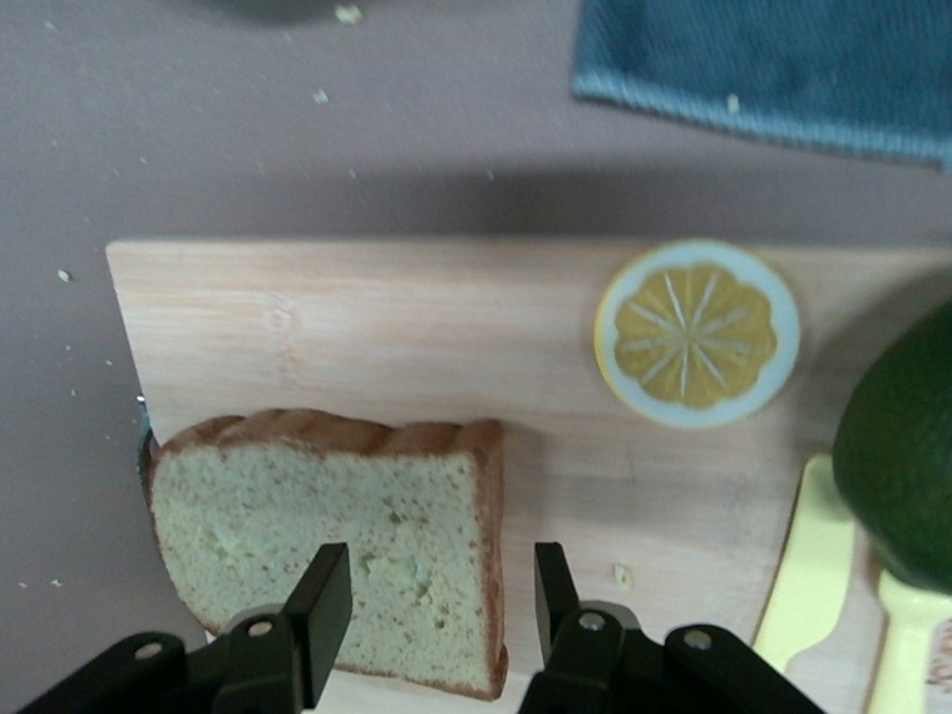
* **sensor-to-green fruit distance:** 5.1 inches
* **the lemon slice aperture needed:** 2.3 inches
